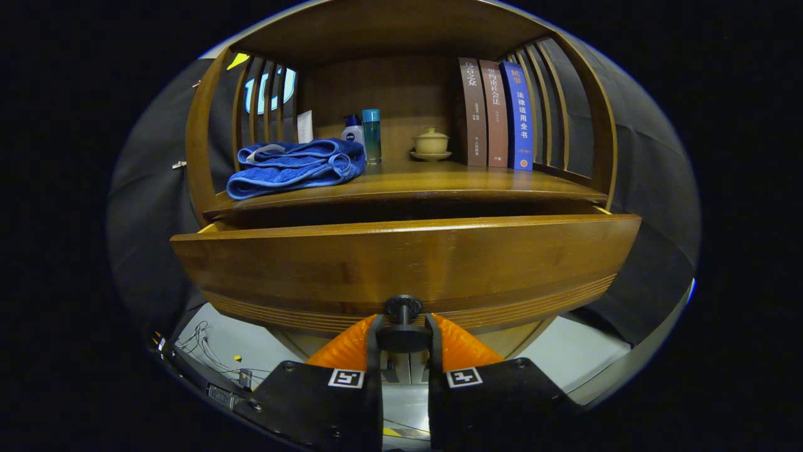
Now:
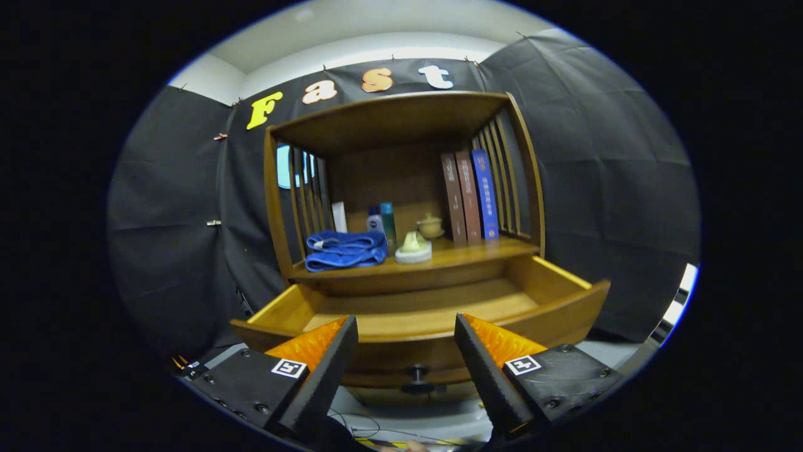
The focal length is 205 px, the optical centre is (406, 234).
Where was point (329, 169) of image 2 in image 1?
[301, 81]
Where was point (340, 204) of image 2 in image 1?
[307, 114]
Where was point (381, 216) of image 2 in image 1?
[363, 127]
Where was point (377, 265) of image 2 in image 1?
[338, 184]
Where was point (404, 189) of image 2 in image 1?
[399, 99]
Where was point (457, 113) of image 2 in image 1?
[488, 20]
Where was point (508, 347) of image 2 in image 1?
on the gripper
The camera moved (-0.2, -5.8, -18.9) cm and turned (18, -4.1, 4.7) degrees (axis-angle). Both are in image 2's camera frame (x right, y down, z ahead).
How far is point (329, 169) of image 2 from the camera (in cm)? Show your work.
In image 1: (301, 81)
Lens distortion: too large to triangulate
Depth ≈ 68.3 cm
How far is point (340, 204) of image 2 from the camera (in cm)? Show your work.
In image 1: (307, 114)
Lens distortion: too large to triangulate
Depth ≈ 63.1 cm
